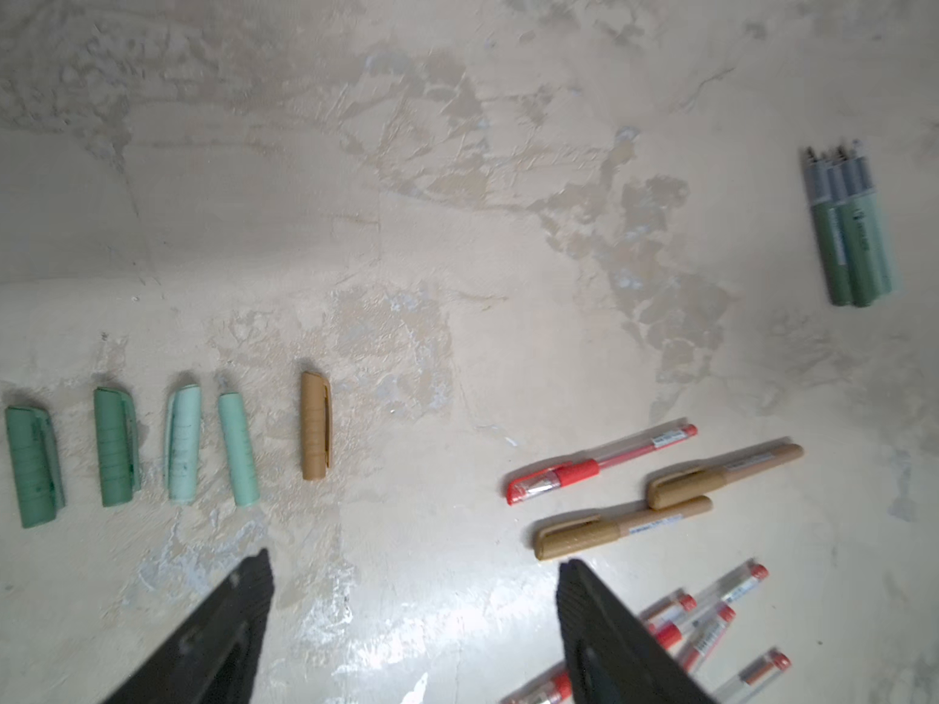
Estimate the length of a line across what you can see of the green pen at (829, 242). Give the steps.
Actual size ~ 12.2 cm
Edge pixels: (811, 149), (842, 305)
Size in pixels = sqrt((842 - 811)**2 + (305 - 149)**2) = 159 px
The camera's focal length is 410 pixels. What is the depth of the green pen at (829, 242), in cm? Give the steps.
Depth = focal length * actual size / size in pixels = 410 * 12.2 / 159 = 31.5 cm
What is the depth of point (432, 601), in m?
0.252
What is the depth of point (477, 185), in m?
0.274
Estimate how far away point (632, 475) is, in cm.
28.5
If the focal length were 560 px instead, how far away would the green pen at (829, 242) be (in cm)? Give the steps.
Depth = focal length * actual size / size in pixels = 560 * 12.2 / 159 = 43.0 cm
